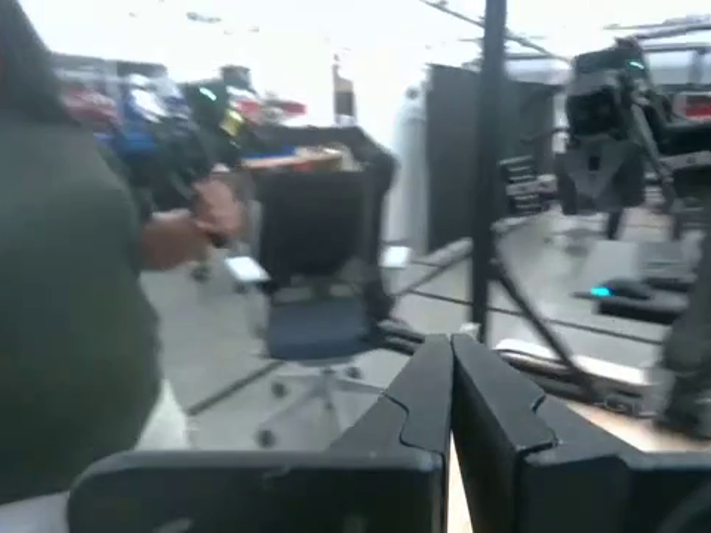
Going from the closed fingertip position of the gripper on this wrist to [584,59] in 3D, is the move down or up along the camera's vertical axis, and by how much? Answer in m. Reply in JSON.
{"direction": "up", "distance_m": 0.213}

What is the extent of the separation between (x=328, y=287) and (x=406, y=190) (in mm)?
2599

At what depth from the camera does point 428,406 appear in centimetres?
7.0

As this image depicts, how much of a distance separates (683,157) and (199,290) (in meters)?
3.735

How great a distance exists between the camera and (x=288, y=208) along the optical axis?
5.842ft

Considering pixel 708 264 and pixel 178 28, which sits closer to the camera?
pixel 708 264

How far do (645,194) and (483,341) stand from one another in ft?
1.814

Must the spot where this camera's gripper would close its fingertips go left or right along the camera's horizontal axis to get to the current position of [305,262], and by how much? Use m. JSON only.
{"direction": "left", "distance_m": 0.206}

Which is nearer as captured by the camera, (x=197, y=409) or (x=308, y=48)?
(x=197, y=409)

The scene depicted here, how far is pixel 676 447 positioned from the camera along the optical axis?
685mm

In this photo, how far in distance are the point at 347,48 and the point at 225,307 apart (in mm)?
2346

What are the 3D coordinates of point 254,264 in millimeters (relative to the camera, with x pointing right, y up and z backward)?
(-384, 8, -1893)

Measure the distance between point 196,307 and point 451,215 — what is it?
210.5 cm

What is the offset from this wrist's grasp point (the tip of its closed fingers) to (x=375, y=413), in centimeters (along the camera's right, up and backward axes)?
(-1.8, -0.2, 3.9)

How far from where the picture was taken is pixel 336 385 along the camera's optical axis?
233.8cm

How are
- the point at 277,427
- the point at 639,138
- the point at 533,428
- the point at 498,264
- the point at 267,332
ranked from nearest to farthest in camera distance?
the point at 533,428 → the point at 639,138 → the point at 498,264 → the point at 267,332 → the point at 277,427

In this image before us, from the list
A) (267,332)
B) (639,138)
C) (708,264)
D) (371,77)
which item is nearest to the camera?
(639,138)

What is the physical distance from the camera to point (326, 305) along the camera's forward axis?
6.458 feet

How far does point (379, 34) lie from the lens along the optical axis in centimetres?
405.3

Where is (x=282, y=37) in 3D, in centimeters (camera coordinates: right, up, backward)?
(-57.7, 183.2, -392.1)

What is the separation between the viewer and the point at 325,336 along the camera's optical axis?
1761 mm

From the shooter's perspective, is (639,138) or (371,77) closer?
(639,138)

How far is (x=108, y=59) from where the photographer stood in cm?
364.3

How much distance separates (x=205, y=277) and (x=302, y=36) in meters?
2.107

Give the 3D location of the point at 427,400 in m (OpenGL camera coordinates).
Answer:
(0.011, -0.020, -0.071)

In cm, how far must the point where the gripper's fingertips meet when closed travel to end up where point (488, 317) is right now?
80.6

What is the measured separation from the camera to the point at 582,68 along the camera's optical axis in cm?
42.5
